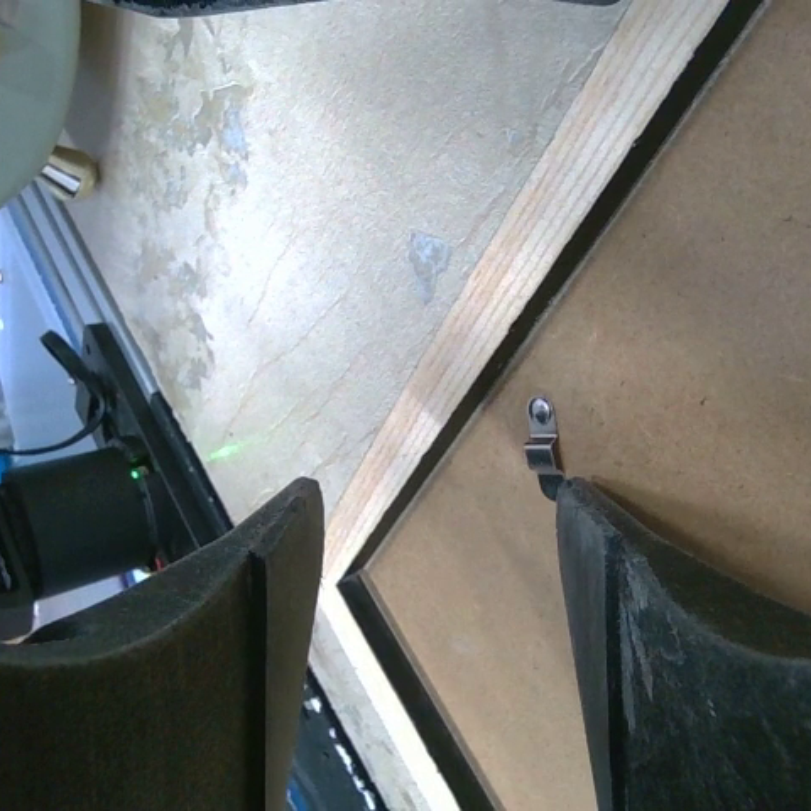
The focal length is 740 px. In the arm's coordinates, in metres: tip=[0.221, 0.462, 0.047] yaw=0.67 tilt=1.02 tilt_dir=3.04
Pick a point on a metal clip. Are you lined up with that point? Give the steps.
Metal clip: at (541, 445)
Going straight down, the gripper lands at: (524, 467)
Offset right in the picture ≈ 0.007 m
Offset up in the picture ≈ 0.007 m
Picture right, in the arm's axes = (cos(yaw), sin(yaw)) = (cos(0.67), sin(0.67)) = (0.784, 0.621)
Picture up, in the arm's axes = (-sin(yaw), cos(yaw)) = (-0.621, 0.784)
Move = offset right × picture right + offset up × picture up = 0.007 × (0.784, 0.621) + 0.007 × (-0.621, 0.784) = (0.001, 0.010) m
Target = tip + move = (0.221, 0.462) + (0.001, 0.010) = (0.222, 0.472) m
Length of the move = √(0.001² + 0.010²) = 0.010 m
Lined up (within 0.02 m)? 0.010 < 0.02, so yes
